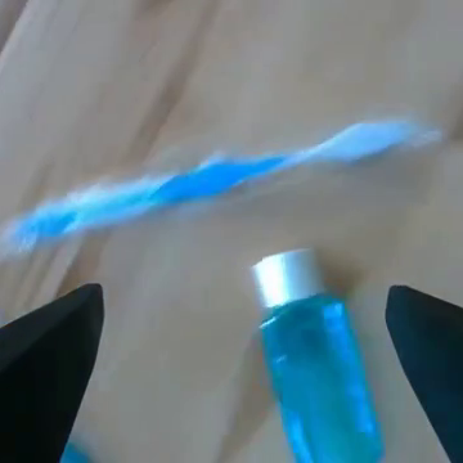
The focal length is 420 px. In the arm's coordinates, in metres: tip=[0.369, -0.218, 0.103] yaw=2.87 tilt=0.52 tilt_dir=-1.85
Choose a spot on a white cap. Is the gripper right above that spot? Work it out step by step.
White cap: pixel (287, 275)
Where the gripper would land: (225, 307)
Error right in the image ≈ 0.025 m
Error up in the image ≈ 0.012 m
Image right, in the arm's axes = (cos(yaw), sin(yaw)) = (cos(2.87), sin(2.87)) = (-0.963, 0.268)
Image up, in the arm's axes = (-sin(yaw), cos(yaw)) = (-0.268, -0.963)
Move = error right * image right + error up * image up = 0.025 * (-0.963, 0.268) + 0.012 * (-0.268, -0.963) = (-0.027, -0.005) m
Goal = tip + move = (0.369, -0.218) + (-0.027, -0.005) = (0.342, -0.223) m
Distance to move = sqrt((-0.027)^2 + (-0.005)^2) = 0.027 m
Lined up (within 0.02 m)? 0.027 >= 0.02, so no
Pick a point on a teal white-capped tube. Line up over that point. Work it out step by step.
Teal white-capped tube: pixel (310, 345)
Where the gripper would land: (225, 307)
Error right in the image ≈ 0.033 m
Error up in the image ≈ -0.016 m
Image right, in the arm's axes = (cos(yaw), sin(yaw)) = (cos(2.87), sin(2.87)) = (-0.963, 0.268)
Image up, in the arm's axes = (-sin(yaw), cos(yaw)) = (-0.268, -0.963)
Move = error right * image right + error up * image up = 0.033 * (-0.963, 0.268) + (-0.016) * (-0.268, -0.963) = (-0.027, 0.024) m
Goal = tip + move = (0.369, -0.218) + (-0.027, 0.024) = (0.342, -0.194) m
Distance to move = sqrt((-0.027)^2 + 0.024^2) = 0.036 m
Already lined up (within 0.02 m)? 0.036 >= 0.02, so no
